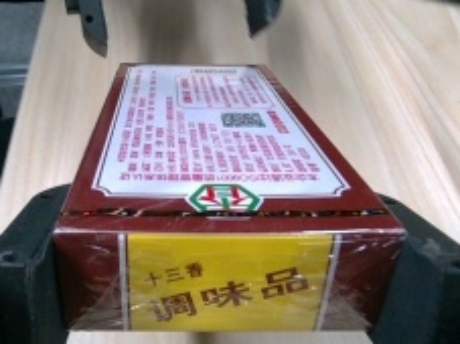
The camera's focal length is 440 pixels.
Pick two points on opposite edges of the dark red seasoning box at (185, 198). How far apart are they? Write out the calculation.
Physical size ~ 5.7 cm
Edge pixels: (67, 198), (377, 198)
Apparent size = 377 - 67 = 310 px
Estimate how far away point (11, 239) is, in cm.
7.4
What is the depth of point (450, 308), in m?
0.07
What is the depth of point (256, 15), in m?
0.20
